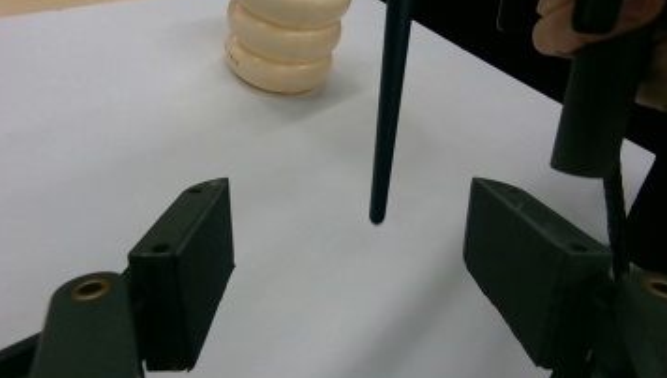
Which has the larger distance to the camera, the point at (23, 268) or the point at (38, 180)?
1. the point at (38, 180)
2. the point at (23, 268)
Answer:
1
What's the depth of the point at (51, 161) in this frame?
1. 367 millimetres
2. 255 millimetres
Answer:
2
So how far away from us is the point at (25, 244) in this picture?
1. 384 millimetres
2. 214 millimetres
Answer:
2
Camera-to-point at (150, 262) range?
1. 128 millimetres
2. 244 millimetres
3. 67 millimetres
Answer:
3
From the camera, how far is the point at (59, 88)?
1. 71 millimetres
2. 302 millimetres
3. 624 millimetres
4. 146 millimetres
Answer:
2
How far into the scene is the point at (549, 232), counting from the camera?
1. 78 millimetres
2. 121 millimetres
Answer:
1
